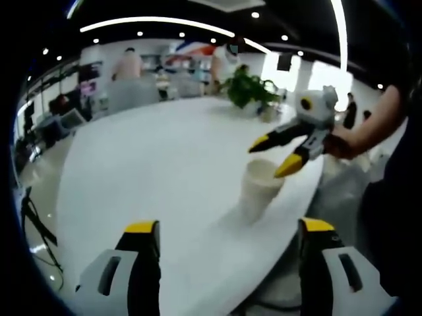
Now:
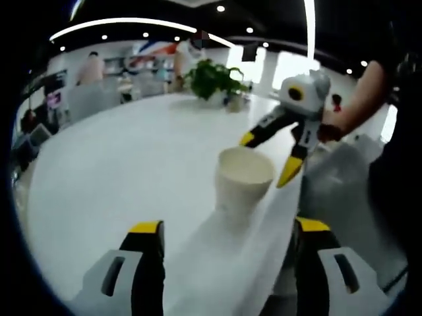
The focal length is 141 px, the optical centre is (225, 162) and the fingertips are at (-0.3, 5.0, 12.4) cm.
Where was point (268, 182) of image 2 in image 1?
[279, 186]
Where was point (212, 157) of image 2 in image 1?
[241, 162]
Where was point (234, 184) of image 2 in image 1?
[253, 186]
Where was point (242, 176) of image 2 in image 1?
[260, 179]
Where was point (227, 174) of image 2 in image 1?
[251, 177]
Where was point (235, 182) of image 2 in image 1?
[254, 184]
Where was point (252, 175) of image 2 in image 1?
[269, 181]
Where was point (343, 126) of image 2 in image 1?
[353, 141]
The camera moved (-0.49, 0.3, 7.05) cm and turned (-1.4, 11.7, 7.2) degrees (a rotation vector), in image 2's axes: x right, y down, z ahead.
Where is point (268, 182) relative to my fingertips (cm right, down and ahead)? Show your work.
Same point in image 1: (279, 186)
Lens distortion: too large to triangulate
Estimated depth ≈ 14.9 cm
Right of the camera ≈ 4.7 cm
Down from the camera ≈ 2.3 cm
From the fingertips = (right, down, depth) - fingertips = (4.7, 2.3, 14.9) - (-0.3, 5.0, 12.4) = (5.0, -2.7, 2.5) cm
Is that point where the fingertips would close? no
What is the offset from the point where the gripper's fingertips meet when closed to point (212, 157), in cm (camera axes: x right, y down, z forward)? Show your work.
Same point in image 1: (241, 162)
Lens distortion: small
Without the rotation = (241, 162) rotated by (1.4, -11.7, -7.2) degrees = (212, 158)
Parallax in y = 158 - 157 = 1 px, too small to triangulate
Estimated depth ≈ 37.2 cm
Right of the camera = (x - centre x) × depth / focal length = (212 - 225) × 37.2 / 141 = -3.4 cm
Down from the camera = (y - centre y) × depth / focal length = (157 - 162) × 37.2 / 141 = -1.3 cm
From the fingertips = (right, down, depth) - fingertips = (-3.4, -1.3, 37.2) - (-0.3, 5.0, 12.4) = (-3.1, -6.3, 24.8) cm
Is that point where the fingertips would close? no
